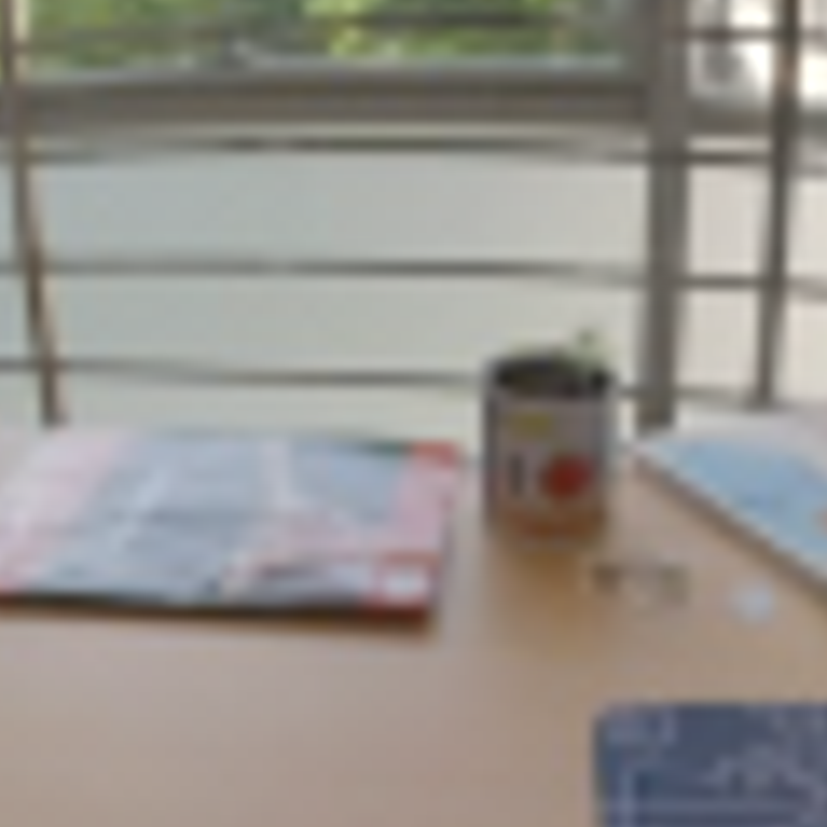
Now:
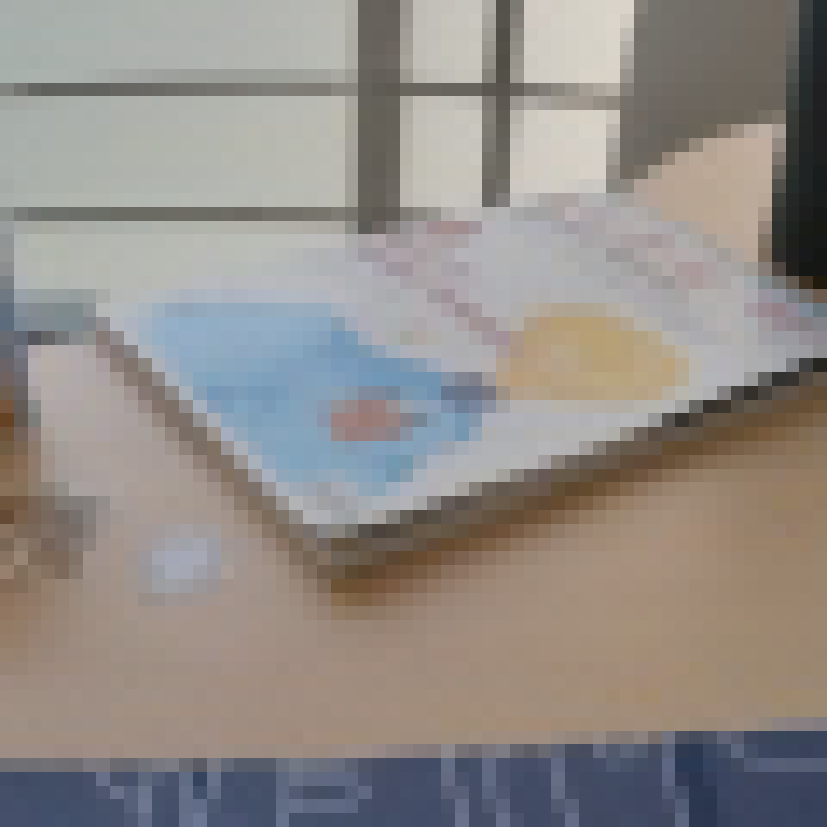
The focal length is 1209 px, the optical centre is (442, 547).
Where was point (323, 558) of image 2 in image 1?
out of view
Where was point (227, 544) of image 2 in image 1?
[776, 592]
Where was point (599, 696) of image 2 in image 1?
out of view
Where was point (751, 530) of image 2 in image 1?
out of view
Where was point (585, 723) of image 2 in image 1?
out of view
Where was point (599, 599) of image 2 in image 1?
out of view
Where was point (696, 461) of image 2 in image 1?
out of view
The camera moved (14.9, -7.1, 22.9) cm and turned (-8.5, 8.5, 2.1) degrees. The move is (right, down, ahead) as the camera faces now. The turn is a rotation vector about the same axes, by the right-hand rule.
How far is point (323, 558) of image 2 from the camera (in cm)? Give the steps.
Same point in image 1: out of view, so can't triangulate
Depth by eye ≈ 38.2 cm
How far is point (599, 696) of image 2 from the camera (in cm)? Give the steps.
Same point in image 1: out of view, so can't triangulate
Depth by eye ≈ 34.2 cm
